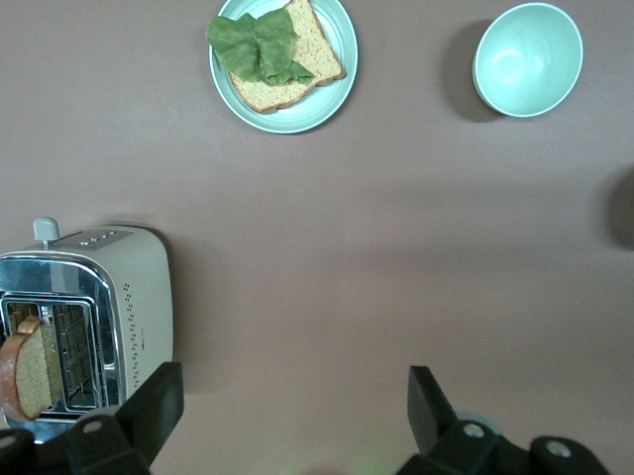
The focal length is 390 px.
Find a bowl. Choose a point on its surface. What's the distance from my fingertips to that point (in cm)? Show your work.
Where the fingertips would meet: pixel (296, 386), depth ≈ 16.4 cm
Bowl: pixel (529, 53), depth ≈ 52.0 cm
Forward = object depth − fingertip depth = 52.0 − 16.4 = 35.6 cm
Right of the fingertips ≈ 29.7 cm
Down from the fingertips ≈ -32.0 cm
Distance = √(forward² + right² + down²) = √(35.6² + 29.7² + (-32.0)²) = 56.3 cm
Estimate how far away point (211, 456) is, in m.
0.685
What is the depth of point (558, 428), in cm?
66.1
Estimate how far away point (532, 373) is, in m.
0.639
